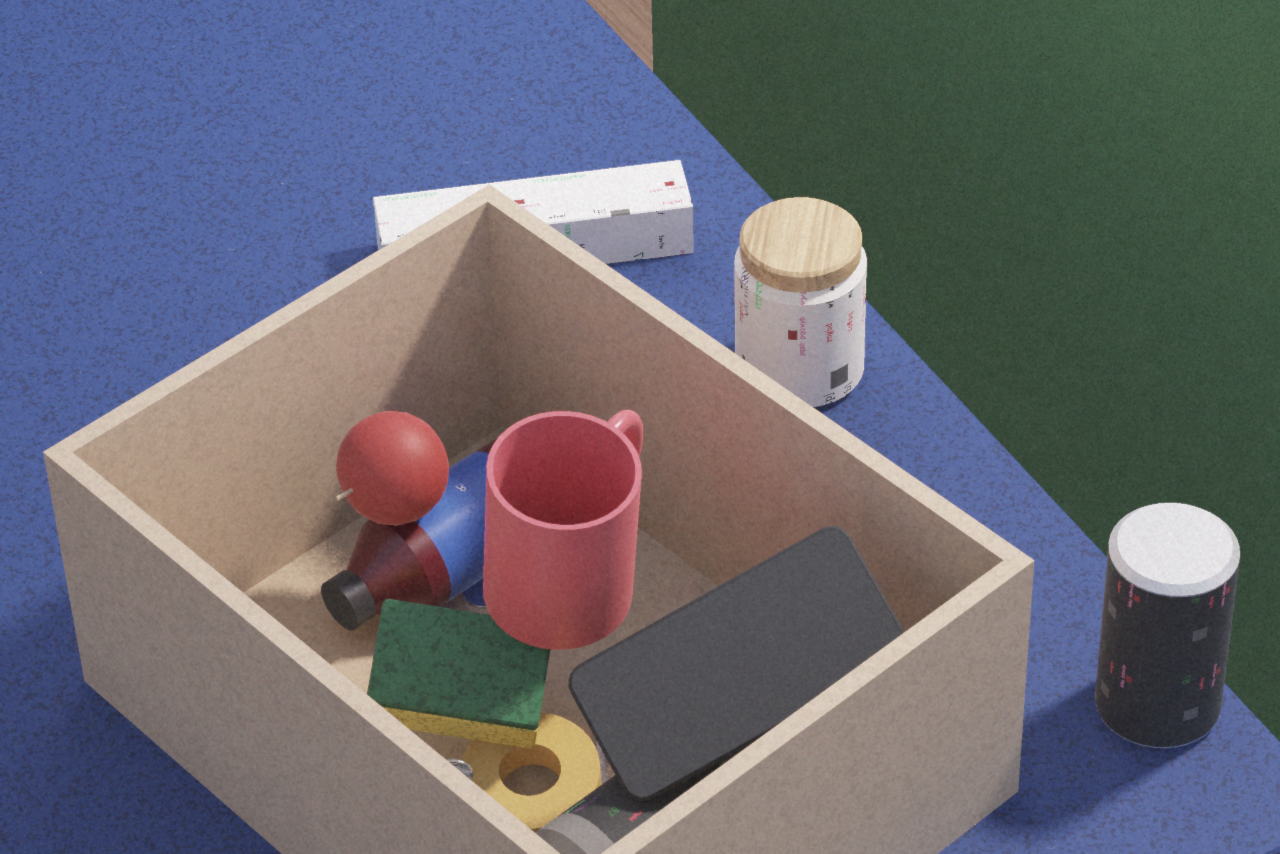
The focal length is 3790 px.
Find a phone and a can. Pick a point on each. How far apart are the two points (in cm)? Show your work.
Phone: at (732, 663), depth ≈ 186.6 cm
Can: at (1166, 624), depth ≈ 190.9 cm
Difference in the image plane ≈ 22.0 cm
Depth difference = 190.9 − 186.6 = 4.3 cm
Total distance = √(difference in the image plane² + depth difference²) = √(22.0² + 4.3²) = 22.4 cm
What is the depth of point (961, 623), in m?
1.82
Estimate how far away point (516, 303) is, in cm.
207.9
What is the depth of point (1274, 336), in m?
2.49
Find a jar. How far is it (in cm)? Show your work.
Location: (802, 297)
Edge pixels: (735, 300), (865, 303)
Size in pixels = √((865 − 735)² + (303 − 300)²) = 130 px
Actual size ≈ 7.3 cm
Depth = focal length × actual size ÷ size in pixels = 3790 × 7.3 ÷ 130 = 212.8 cm
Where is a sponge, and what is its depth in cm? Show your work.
Location: (457, 674)
Edge pixels: (373, 660), (544, 687)
Size in pixels = √((544 − 373)² + (687 − 660)²) = 173 px
Actual size ≈ 8.8 cm
Depth = focal length × actual size ÷ size in pixels = 3790 × 8.8 ÷ 173 = 192.8 cm
